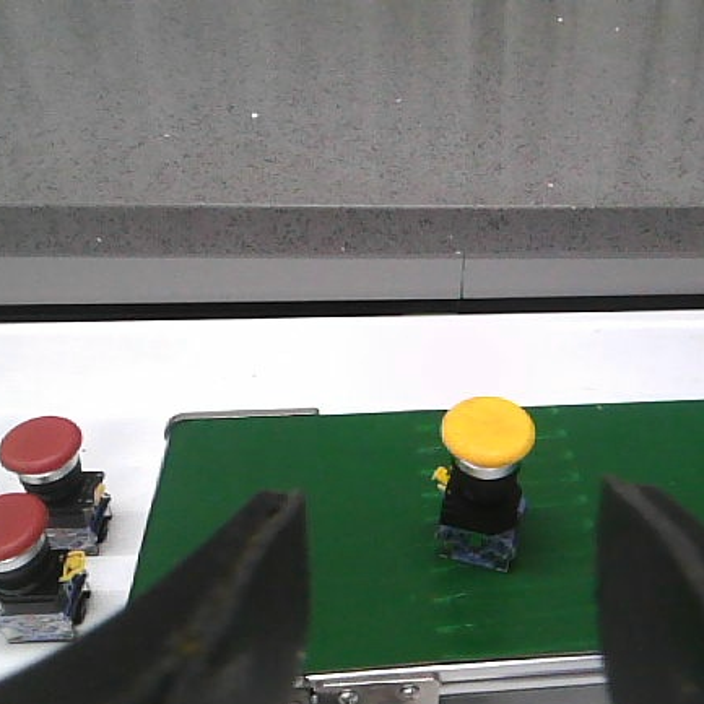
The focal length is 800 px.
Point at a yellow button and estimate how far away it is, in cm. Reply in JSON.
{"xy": [488, 431], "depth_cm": 32.2}
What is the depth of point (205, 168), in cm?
58.0
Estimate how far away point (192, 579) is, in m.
0.088
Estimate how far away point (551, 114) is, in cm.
68.7
